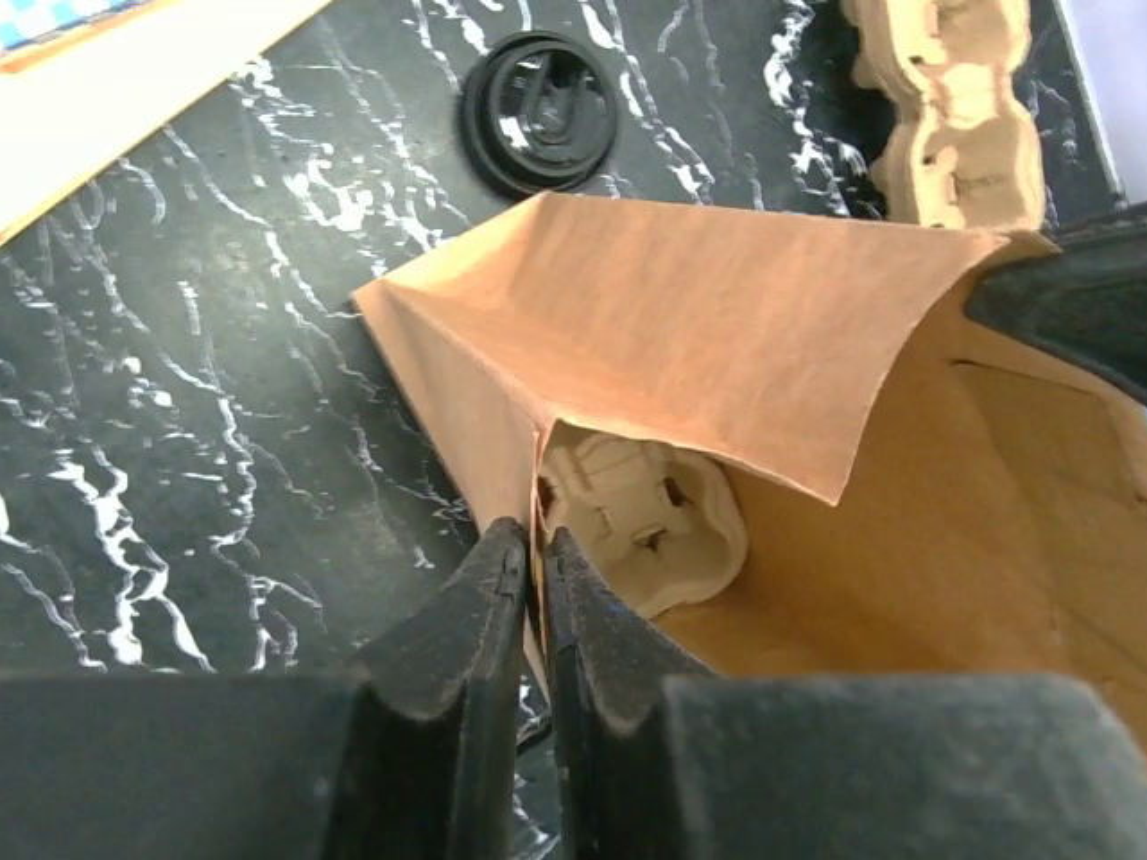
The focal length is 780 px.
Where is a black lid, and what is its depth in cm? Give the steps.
Position in the image: (538, 99)
Edges: (458, 127), (613, 97)
Span in pixels = √((613 − 458)² + (127 − 97)²) = 158 px
Physical span ≈ 8.7 cm
Distance = focal length × physical span ÷ span in pixels = 780 × 8.7 ÷ 158 = 42.9 cm
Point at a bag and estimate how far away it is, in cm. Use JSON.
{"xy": [877, 386], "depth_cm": 14.8}
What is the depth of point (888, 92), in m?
0.467
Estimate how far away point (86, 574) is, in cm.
39.3
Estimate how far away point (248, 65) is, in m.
0.387
